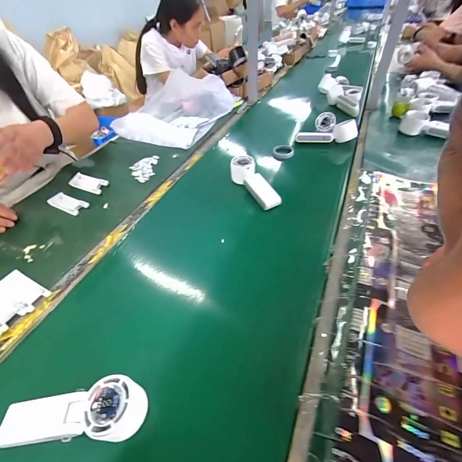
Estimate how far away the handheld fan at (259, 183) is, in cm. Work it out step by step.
Endpoints: (234, 157), (270, 209)
Actual size: about 14.8 cm
Size in the image = sqrt((270 - 234)^2 + (209 - 157)^2) = 63 px
Focal length: about 250 px
Distance from the camera = focal length * actual size / size in the image = 250 * 14.8 / 63 = 58.7 cm
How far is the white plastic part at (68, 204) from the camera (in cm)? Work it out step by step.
Endpoints: (54, 195), (87, 208)
Actual size: about 8.6 cm
Size in the image = sqrt((87 - 54)^2 + (208 - 195)^2) = 35 px
Distance from the camera = focal length * actual size / size in the image = 250 * 8.6 / 35 = 61.4 cm
